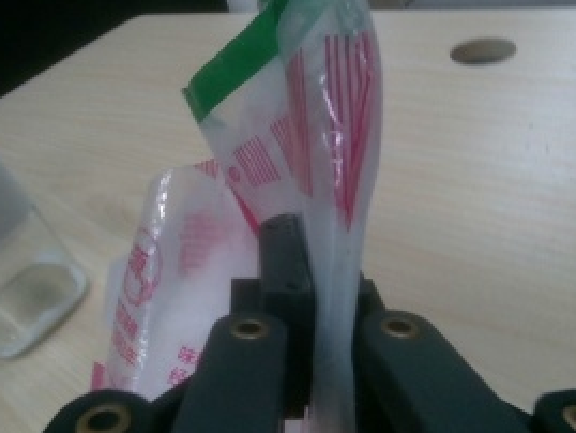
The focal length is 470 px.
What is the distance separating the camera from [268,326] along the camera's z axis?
2.81 inches

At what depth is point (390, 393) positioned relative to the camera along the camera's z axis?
2.42 inches

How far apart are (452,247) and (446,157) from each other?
0.261ft

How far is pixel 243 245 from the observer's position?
151 millimetres

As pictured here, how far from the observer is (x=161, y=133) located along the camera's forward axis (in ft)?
1.36

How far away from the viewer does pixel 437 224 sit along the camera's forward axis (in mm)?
270

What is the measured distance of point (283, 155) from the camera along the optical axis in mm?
116

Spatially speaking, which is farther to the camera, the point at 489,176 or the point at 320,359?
the point at 489,176

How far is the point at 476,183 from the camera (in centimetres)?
28.8

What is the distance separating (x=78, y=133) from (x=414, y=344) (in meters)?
0.46

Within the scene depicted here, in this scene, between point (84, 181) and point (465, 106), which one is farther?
point (84, 181)

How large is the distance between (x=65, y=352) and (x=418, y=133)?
26.9 cm

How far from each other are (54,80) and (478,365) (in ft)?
1.97

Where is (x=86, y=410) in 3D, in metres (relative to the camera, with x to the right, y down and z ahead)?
(-0.025, 0.024, 0.055)

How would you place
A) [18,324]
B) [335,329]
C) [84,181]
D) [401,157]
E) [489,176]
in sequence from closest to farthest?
[335,329] → [18,324] → [489,176] → [401,157] → [84,181]

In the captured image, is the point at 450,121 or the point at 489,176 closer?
the point at 489,176

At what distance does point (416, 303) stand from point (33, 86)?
580 millimetres

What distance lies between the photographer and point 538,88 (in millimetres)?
348

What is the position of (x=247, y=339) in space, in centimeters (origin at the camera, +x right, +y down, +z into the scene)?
(-0.6, 1.8, 6.8)

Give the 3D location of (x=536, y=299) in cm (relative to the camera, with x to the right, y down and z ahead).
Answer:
(11.5, 3.8, 22.4)

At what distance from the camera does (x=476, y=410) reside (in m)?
0.06

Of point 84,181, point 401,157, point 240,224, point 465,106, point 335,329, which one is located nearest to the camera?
point 335,329

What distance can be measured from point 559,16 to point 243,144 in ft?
1.33
